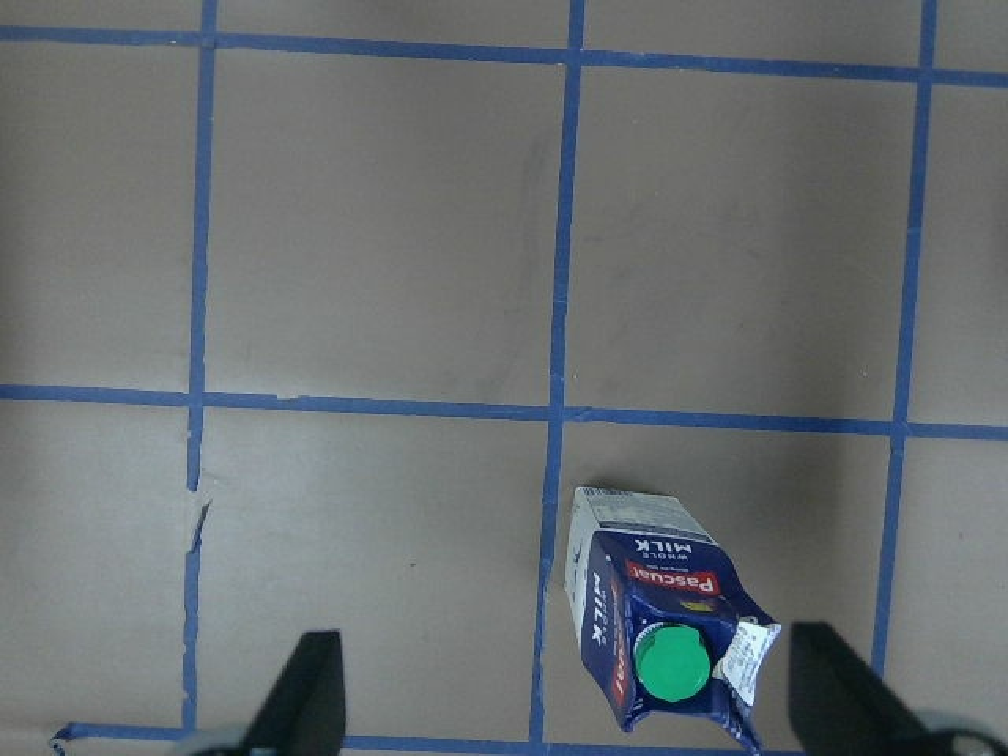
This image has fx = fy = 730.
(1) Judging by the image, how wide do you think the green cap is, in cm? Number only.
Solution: 3.1
